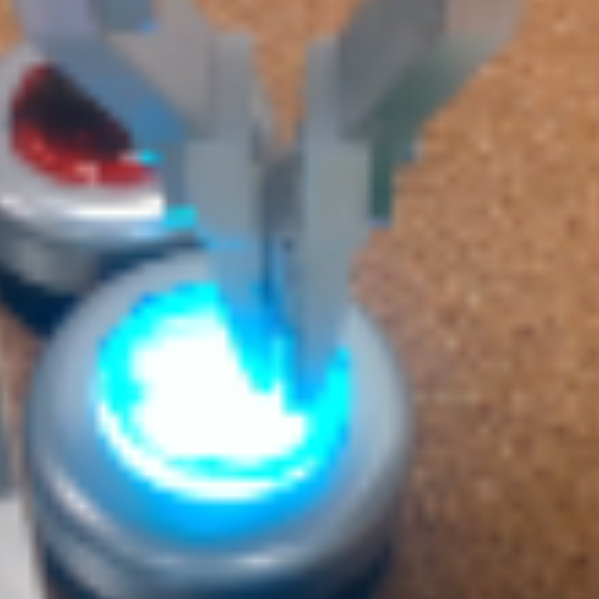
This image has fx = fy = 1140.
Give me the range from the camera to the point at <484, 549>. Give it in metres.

0.212 m

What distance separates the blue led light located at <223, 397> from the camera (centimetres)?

18.3 cm

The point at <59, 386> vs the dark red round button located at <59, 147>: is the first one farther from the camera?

no

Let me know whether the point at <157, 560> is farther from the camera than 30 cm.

no

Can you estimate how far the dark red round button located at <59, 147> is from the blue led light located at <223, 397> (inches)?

3.0 in

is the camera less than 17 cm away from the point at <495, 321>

no

